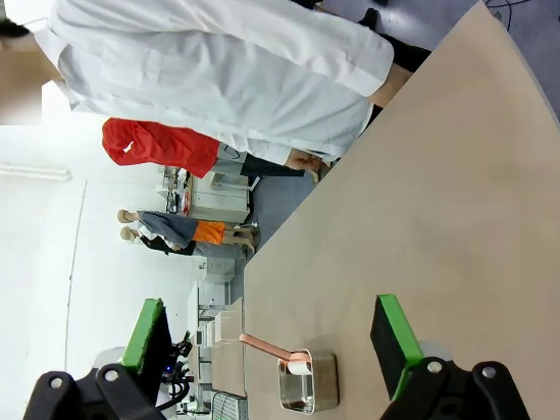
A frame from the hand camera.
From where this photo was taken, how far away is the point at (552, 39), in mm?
936 mm.

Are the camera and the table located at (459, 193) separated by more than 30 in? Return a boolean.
False

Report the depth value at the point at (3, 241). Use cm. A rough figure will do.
I'd say 406 cm.

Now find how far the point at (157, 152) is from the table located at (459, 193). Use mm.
Somewhere around 2326 mm.

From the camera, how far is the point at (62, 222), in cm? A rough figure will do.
452 cm.

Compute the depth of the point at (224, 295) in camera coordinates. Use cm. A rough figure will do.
Roughly 534 cm.

